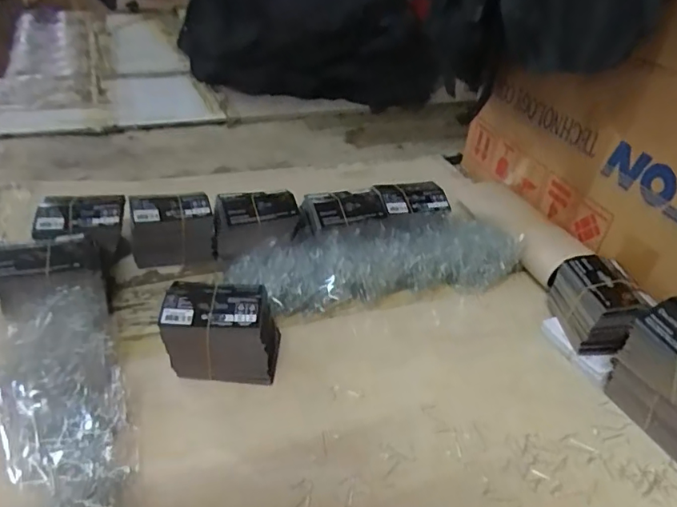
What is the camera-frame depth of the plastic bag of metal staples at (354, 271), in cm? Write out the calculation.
Opposite edges: (224, 280), (513, 238)
Physical size across the view ≈ 39.1 cm
Size in pixels = √((513 - 224)² + (280 - 238)²) = 292 px
Focal length ≈ 540 px
Depth = focal length · physical size / size in pixels = 540 · 39.1 / 292 = 72.3 cm
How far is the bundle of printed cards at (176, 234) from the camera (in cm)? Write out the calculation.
Opposite edges: (131, 230), (213, 230)
Physical size across the view ≈ 10.9 cm
Size in pixels = 213 - 131 = 82 px
Depth = focal length · physical size / size in pixels = 540 · 10.9 / 82 = 71.8 cm
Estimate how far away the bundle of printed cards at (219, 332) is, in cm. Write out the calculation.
Opposite edges: (159, 332), (280, 333)
Physical size across the view ≈ 13.0 cm
Size in pixels = √((280 - 159)² + (333 - 332)²) = 121 px
Depth = focal length · physical size / size in pixels = 540 · 13.0 / 121 = 58.0 cm
